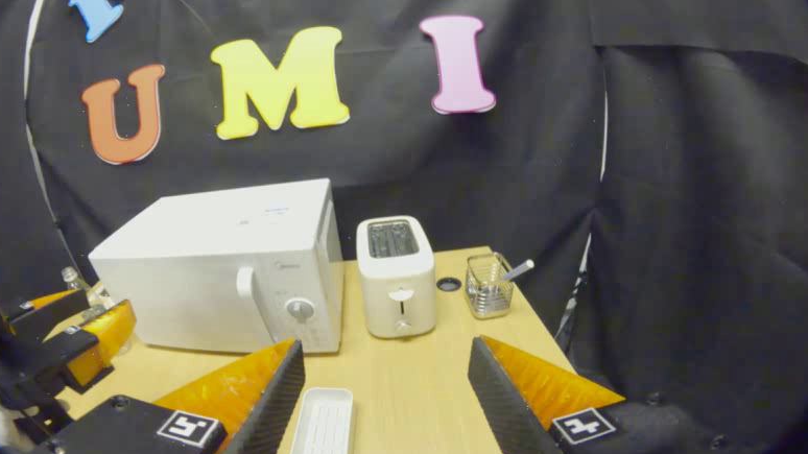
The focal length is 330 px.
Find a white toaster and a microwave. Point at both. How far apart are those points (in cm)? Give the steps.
White toaster: pixel (395, 256), depth: about 53.9 cm
Microwave: pixel (223, 261), depth: about 42.6 cm
Gap across the image: about 24.4 cm
Depth gap = 53.9 - 42.6 = 11.3 cm
Distance = sqrt(gap across the image^2 + depth gap^2) = sqrt(24.4^2 + 11.3^2) = 26.9 cm
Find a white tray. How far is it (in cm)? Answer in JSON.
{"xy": [321, 449], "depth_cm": 32.8}
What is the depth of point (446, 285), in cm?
69.0
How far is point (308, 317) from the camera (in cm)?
47.4
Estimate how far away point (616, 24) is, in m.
0.559
